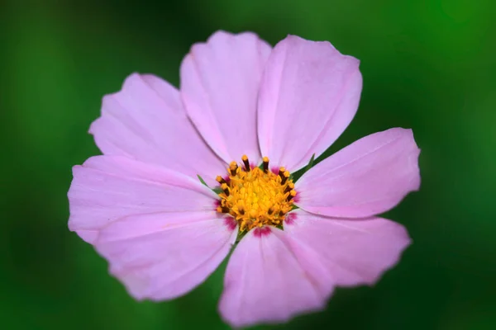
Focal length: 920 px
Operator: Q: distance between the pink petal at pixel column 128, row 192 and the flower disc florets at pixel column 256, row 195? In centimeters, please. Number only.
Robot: 2.6
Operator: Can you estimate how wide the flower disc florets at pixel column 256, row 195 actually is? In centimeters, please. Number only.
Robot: 1.4
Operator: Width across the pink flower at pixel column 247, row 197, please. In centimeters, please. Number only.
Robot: 6.7
